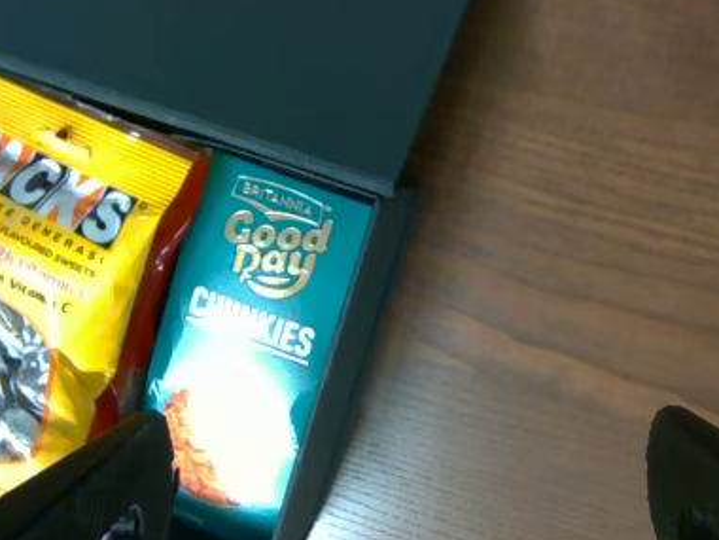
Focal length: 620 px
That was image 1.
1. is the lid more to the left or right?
left
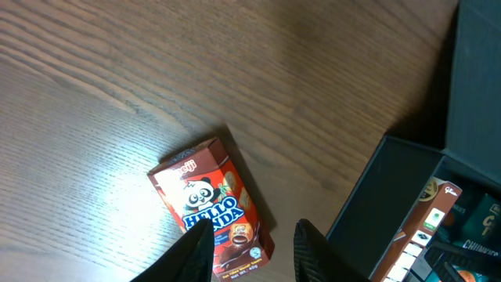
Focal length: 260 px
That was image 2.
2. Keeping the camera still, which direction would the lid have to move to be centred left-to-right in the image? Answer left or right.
left
